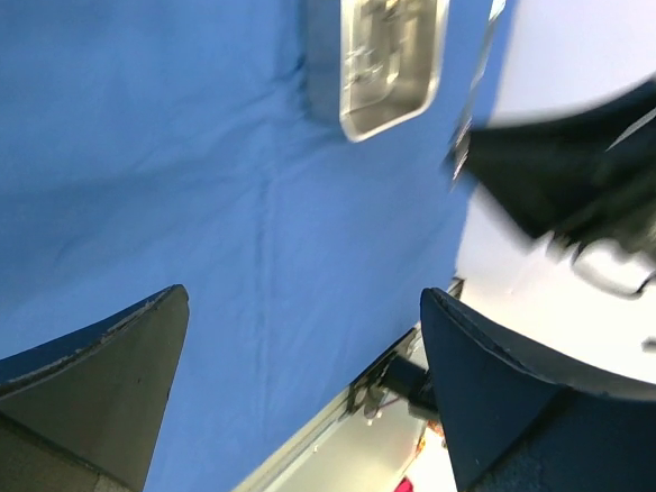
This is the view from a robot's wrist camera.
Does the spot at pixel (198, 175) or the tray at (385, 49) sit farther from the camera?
tray at (385, 49)

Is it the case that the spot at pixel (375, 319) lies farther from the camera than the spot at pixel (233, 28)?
Yes.

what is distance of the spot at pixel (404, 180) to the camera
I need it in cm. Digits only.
55.8

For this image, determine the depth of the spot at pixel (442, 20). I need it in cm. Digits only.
40.6

